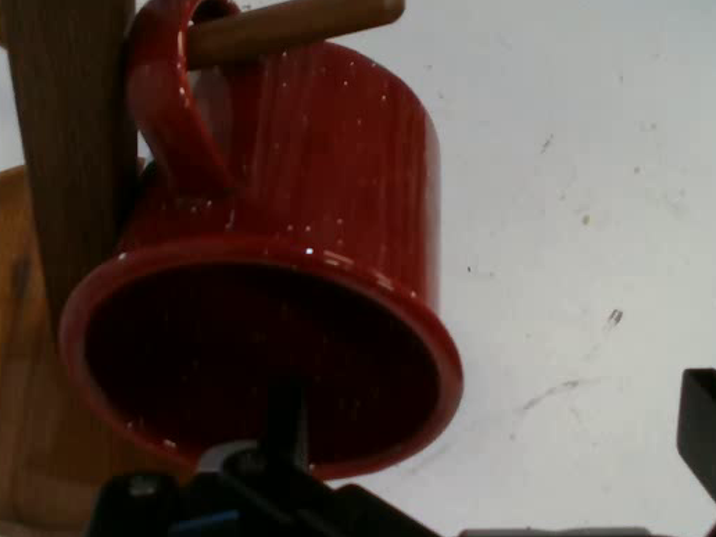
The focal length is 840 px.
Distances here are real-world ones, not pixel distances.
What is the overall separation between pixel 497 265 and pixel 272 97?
0.168 m

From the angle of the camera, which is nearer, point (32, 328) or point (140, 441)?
point (140, 441)

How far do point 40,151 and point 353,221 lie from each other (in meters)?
0.077

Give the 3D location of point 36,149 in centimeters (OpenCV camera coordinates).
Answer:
(-7.6, -2.8, 19.8)

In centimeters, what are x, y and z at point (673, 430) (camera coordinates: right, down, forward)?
(11.9, 6.1, 32.4)

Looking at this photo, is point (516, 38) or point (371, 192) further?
point (516, 38)

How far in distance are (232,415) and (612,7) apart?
34.1 centimetres

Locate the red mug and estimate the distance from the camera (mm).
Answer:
[292,283], 281 mm

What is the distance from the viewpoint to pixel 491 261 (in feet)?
1.161

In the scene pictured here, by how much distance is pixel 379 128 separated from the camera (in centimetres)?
21.8

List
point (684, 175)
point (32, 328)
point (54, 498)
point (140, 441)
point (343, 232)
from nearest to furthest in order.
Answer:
point (343, 232) → point (140, 441) → point (54, 498) → point (32, 328) → point (684, 175)

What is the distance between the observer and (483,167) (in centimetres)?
38.4

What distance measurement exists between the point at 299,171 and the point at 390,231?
26mm

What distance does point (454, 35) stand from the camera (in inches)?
17.08

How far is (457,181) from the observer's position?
0.377 m

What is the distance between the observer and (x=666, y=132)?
420mm

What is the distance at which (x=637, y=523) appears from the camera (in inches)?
11.79

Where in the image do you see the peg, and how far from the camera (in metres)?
[292, 20], 0.176 metres

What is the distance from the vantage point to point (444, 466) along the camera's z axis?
0.298 meters
